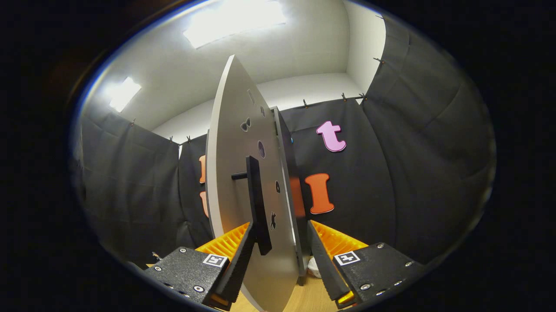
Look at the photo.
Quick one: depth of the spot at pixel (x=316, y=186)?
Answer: 0.76 metres
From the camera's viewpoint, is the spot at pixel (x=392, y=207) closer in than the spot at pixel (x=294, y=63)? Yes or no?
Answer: Yes
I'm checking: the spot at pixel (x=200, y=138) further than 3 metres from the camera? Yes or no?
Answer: No
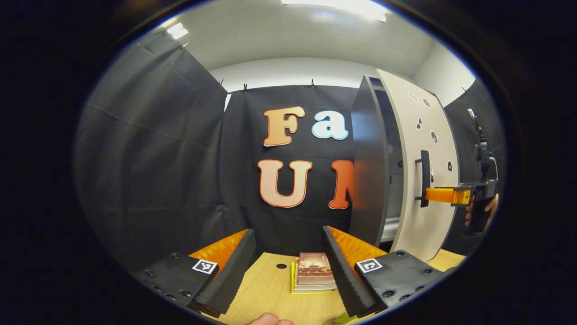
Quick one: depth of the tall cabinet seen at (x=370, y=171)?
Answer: 0.49 metres
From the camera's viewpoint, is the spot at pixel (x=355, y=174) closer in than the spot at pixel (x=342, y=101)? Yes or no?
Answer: Yes
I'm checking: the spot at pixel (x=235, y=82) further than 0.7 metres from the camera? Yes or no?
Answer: Yes
